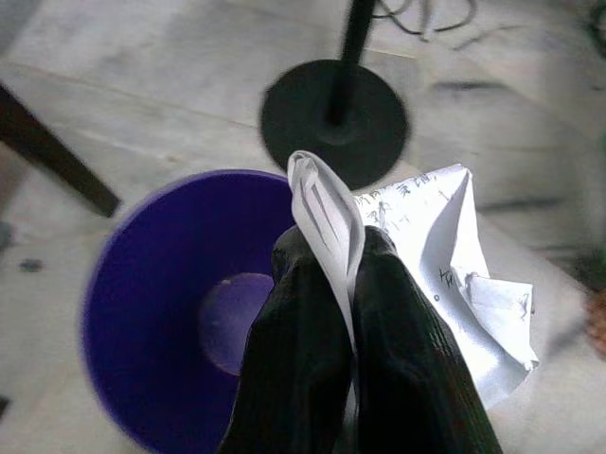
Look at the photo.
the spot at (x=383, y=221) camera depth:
115 millimetres.
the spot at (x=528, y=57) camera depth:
860 millimetres.
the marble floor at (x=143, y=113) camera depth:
721 millimetres.
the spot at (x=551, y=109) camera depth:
842 millimetres.
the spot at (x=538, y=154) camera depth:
824 millimetres.
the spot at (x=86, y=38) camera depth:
775 millimetres.
